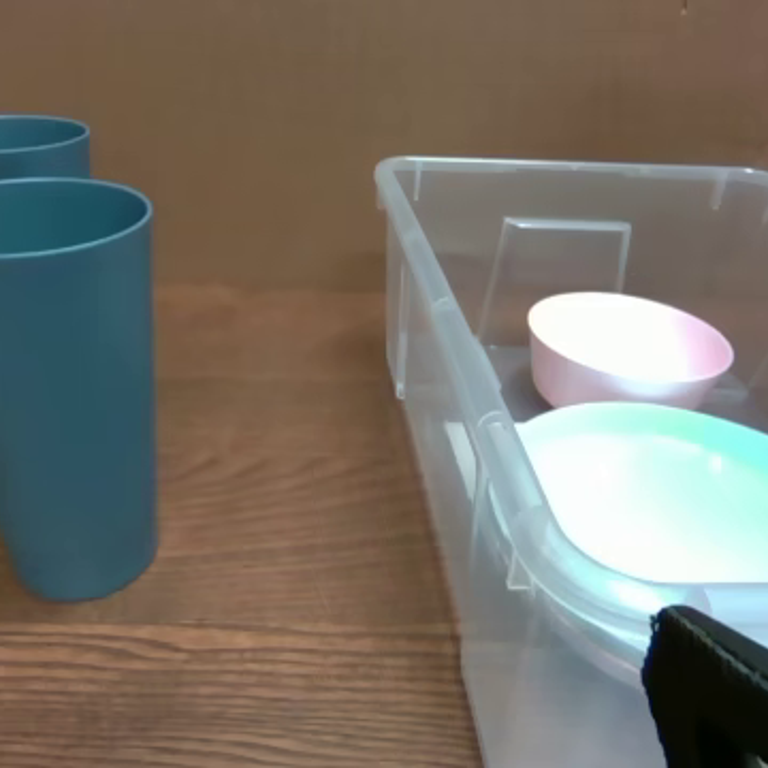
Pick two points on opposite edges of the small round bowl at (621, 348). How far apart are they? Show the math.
True size ≈ 10.9 cm
Edges: (531, 349), (732, 352)
Apparent size = √((732 - 531)² + (352 - 349)²) = 201 px
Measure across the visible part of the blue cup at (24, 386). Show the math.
True size ≈ 17.3 cm
Edges: (19, 180), (29, 587)
Apparent size = √((29 - 19)² + (587 - 180)²) = 407 px
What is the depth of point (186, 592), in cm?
31.2
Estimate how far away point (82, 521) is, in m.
0.279
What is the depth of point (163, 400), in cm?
45.0
